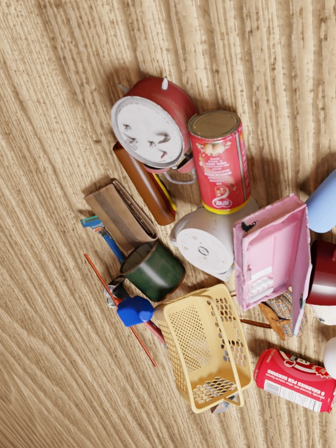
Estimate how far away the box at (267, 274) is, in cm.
75.1
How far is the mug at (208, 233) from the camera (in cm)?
80.6
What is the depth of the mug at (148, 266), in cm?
97.8
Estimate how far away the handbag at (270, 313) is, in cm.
96.4
